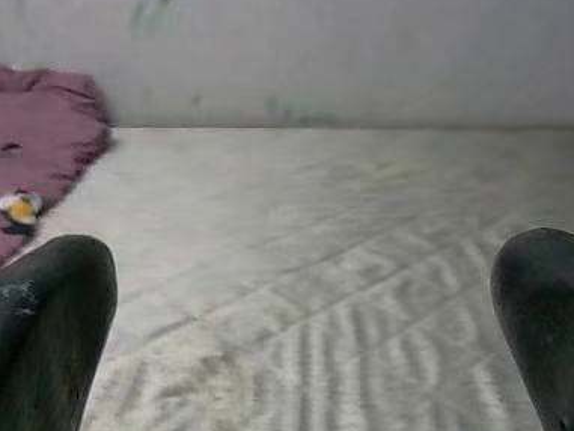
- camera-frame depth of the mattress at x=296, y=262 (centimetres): 87.6
